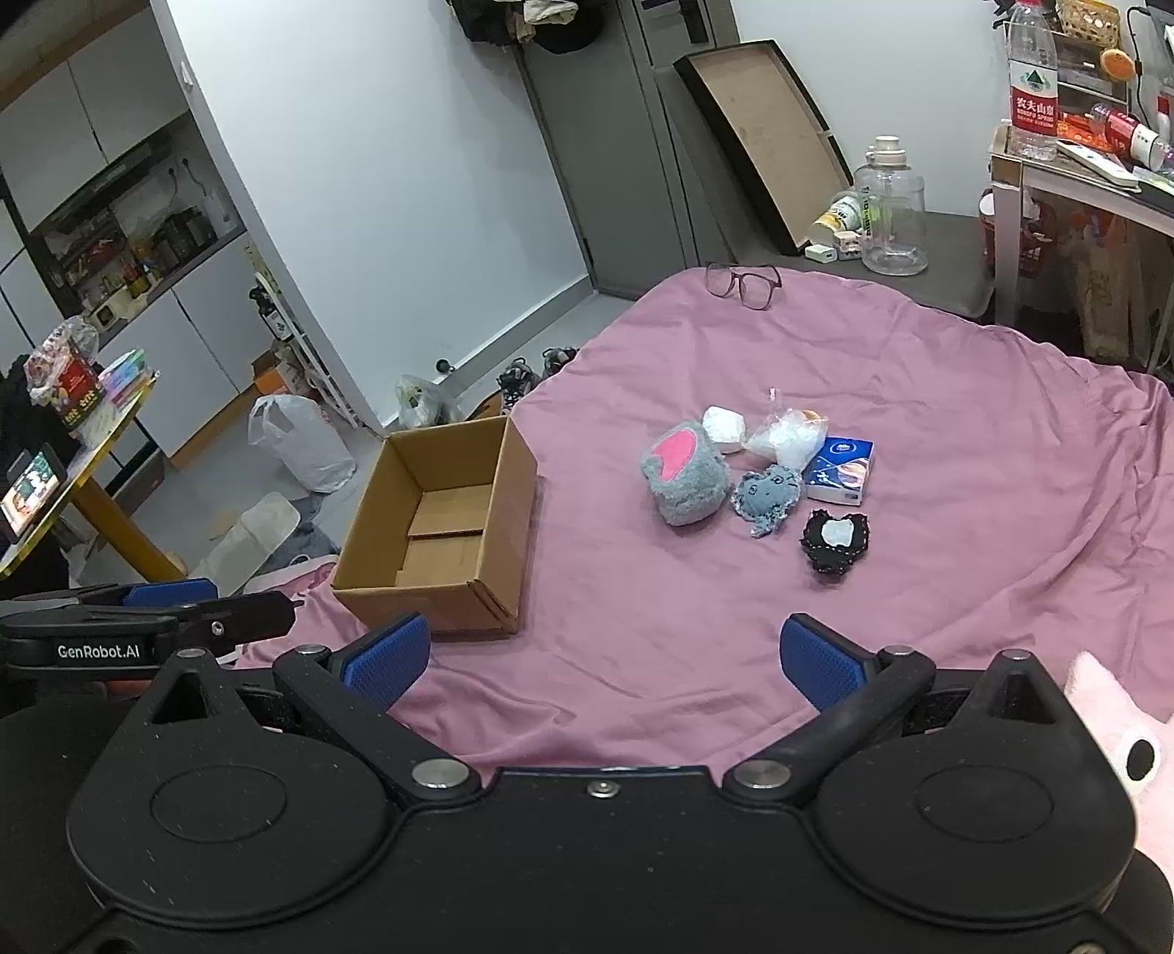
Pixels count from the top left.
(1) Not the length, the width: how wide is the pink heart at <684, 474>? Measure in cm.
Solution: Best guess: 7.2 cm.
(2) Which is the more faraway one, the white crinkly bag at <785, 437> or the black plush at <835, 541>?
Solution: I'd go with the white crinkly bag.
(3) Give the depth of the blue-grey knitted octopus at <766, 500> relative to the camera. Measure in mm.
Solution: Maybe 478 mm.
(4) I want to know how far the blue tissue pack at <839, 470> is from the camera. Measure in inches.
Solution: Approximately 18.4 in.
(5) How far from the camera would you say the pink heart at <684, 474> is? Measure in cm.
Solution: Roughly 47.2 cm.
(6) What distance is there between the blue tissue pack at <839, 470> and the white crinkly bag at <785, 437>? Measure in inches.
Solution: I'd say 2.4 in.
